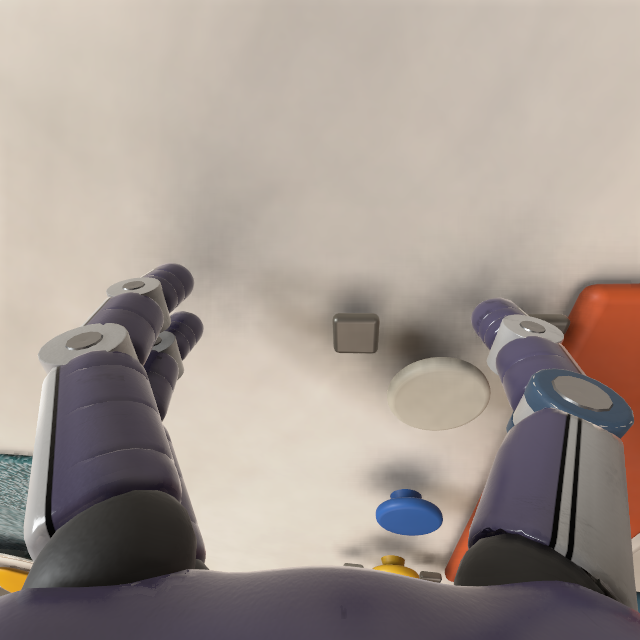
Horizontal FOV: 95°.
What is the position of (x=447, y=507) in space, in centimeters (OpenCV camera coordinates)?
(11.2, 16.4, 25.5)

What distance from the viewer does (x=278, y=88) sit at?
10.5 centimetres

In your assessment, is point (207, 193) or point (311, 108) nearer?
point (311, 108)

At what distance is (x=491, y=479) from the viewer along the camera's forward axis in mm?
61

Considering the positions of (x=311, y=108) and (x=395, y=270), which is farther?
(x=395, y=270)

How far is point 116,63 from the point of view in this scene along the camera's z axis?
0.105m

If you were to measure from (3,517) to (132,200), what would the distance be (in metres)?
0.489

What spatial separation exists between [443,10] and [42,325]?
0.825 ft

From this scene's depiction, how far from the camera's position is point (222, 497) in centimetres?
28.9

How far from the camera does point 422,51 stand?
0.095 meters

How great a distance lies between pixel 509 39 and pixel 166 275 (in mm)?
139

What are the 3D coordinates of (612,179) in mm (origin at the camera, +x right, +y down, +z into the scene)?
(110, -53, 109)

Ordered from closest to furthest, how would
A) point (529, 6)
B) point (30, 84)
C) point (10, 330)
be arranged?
point (529, 6), point (30, 84), point (10, 330)

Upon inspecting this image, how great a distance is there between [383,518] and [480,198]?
21.7cm

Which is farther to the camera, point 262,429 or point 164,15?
point 262,429

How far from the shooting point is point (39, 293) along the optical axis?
16.8 cm

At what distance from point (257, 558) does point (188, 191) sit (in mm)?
439

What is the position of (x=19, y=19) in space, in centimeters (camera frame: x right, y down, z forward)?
(-10.5, -10.5, 10.1)

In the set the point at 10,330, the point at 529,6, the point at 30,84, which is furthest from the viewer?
the point at 10,330

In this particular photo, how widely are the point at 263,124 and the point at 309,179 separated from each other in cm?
2.6

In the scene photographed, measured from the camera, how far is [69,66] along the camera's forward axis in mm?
107

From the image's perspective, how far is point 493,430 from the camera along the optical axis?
194 mm

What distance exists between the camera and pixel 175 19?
9.7 centimetres
